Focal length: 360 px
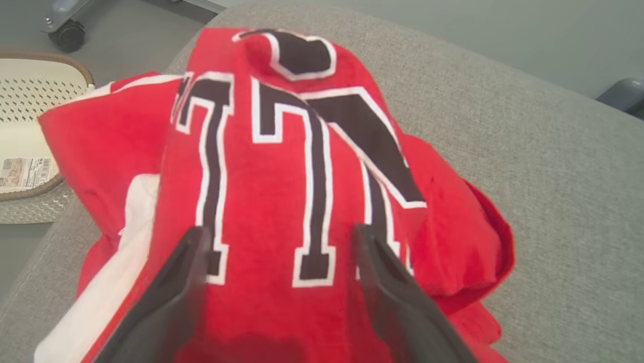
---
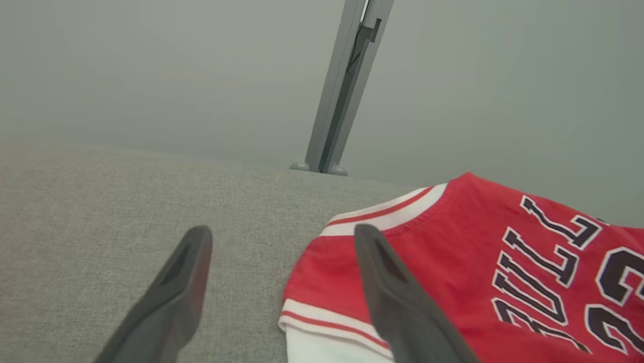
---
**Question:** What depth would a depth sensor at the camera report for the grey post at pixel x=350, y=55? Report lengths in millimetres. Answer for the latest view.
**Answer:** 605 mm

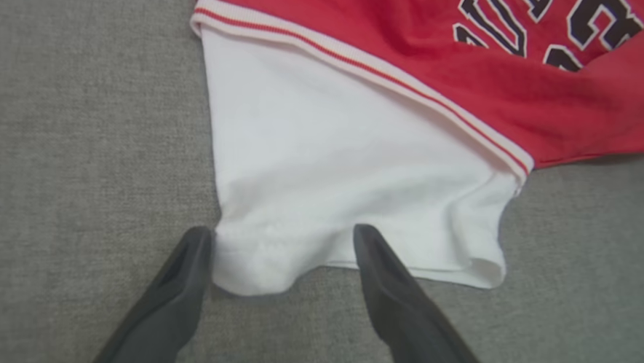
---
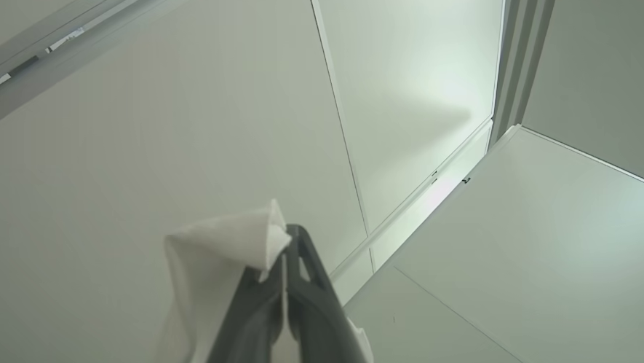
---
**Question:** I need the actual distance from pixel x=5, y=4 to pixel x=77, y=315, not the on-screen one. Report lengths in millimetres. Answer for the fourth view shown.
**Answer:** 537 mm

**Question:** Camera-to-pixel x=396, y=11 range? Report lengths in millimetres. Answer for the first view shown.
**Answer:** 572 mm

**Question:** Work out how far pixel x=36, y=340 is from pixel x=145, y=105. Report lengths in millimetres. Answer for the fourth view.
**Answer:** 486 mm

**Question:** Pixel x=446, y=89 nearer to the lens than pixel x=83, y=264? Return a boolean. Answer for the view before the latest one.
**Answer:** False

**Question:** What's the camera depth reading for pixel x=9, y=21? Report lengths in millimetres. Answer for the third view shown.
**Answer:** 117 mm

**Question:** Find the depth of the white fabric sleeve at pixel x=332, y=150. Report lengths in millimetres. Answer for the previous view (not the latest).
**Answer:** 141 mm

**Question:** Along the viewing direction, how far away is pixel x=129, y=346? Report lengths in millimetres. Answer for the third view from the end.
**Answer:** 62 mm

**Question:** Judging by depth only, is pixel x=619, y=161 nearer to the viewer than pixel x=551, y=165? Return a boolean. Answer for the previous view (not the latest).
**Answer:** False

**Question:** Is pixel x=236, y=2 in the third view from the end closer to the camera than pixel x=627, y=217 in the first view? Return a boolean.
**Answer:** False

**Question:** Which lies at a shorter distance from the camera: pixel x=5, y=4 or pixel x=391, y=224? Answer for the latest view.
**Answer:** Pixel x=5, y=4

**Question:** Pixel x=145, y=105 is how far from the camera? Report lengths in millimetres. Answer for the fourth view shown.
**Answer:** 591 mm

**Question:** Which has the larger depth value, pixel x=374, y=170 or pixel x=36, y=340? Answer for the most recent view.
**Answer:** Pixel x=374, y=170

